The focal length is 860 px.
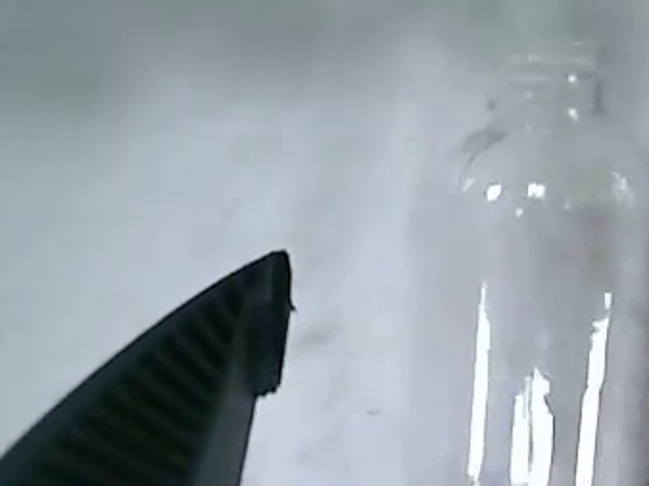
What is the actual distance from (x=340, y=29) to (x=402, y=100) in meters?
0.018

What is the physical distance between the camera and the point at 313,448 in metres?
0.179

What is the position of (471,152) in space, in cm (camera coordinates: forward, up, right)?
(17.1, 1.8, 2.9)

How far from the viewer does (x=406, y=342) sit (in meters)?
0.178

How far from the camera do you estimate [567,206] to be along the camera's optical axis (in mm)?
177

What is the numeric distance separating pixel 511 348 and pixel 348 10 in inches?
3.06

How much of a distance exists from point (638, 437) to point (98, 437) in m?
0.136

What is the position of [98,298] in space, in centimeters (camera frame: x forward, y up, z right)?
(16.5, -1.0, -4.2)

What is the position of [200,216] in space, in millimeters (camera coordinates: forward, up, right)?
(165, 5, -23)

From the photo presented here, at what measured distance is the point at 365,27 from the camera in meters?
0.163

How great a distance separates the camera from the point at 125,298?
0.544 feet

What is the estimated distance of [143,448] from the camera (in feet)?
0.315

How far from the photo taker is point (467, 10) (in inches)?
6.50

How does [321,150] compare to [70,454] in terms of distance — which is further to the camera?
[321,150]

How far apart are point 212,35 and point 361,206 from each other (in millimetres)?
43

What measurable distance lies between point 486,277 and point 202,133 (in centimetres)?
6.5

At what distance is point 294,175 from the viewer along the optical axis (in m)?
0.166

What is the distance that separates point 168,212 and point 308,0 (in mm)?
47

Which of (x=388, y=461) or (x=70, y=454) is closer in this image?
(x=70, y=454)

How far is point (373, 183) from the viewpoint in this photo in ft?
0.555

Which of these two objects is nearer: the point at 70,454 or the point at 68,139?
the point at 70,454
